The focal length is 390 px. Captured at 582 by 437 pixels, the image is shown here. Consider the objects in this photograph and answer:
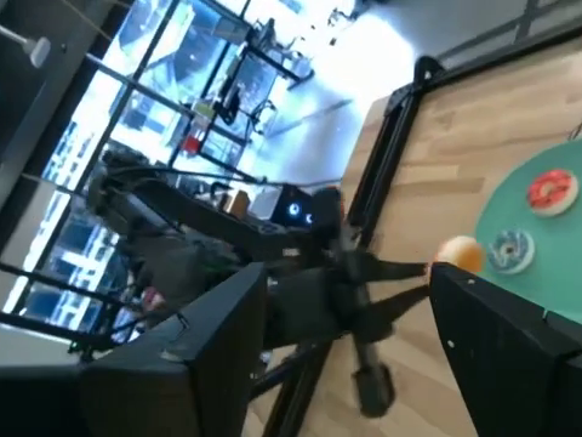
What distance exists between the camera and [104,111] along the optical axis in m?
3.97

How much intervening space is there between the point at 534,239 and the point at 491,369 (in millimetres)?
383

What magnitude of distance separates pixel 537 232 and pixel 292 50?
184.46 inches

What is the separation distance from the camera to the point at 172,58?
415.4cm

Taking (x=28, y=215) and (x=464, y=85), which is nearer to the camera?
(x=464, y=85)

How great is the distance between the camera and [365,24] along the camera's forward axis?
3.53 meters

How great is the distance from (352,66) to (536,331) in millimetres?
3658

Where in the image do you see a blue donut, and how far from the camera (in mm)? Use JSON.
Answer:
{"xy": [505, 250], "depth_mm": 399}

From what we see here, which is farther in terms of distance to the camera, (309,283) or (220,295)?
(309,283)

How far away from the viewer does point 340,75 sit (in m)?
3.56

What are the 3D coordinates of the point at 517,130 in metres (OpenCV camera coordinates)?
(0.292, -0.113, 0.485)

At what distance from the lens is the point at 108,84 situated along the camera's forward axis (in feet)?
12.96

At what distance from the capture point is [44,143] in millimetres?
3825

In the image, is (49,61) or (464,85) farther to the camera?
(49,61)

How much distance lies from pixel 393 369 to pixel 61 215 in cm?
418.0

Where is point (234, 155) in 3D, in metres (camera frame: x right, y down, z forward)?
(-0.629, -0.707, 4.519)

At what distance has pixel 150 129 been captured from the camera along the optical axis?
413.2 centimetres

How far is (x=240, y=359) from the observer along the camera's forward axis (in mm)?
79
